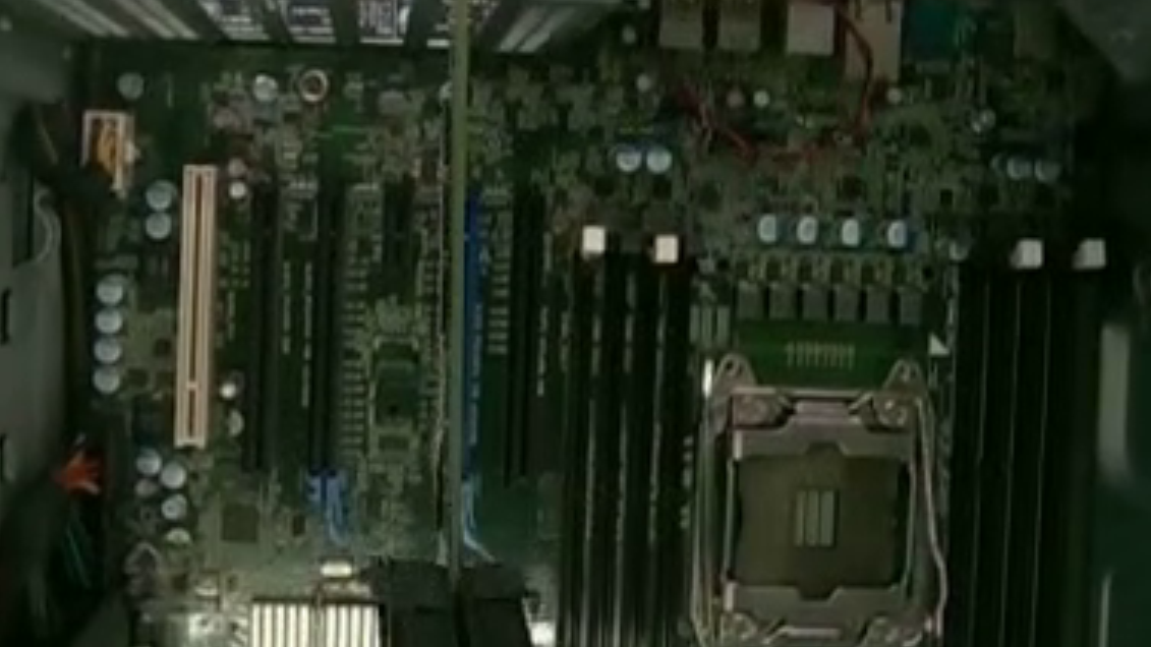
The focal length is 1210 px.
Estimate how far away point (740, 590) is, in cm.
37.7
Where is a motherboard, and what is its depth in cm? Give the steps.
Location: (685, 318)
Endpoints: (83, 348), (1069, 387)
Size in the image = sqrt((1069 - 83)^2 + (387 - 348)^2) = 987 px
Actual size ≈ 31.2 cm
Distance from the camera = focal length * actual size / size in the image = 1210 * 31.2 / 987 = 38.2 cm
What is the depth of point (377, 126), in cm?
37.9
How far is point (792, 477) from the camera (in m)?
0.379
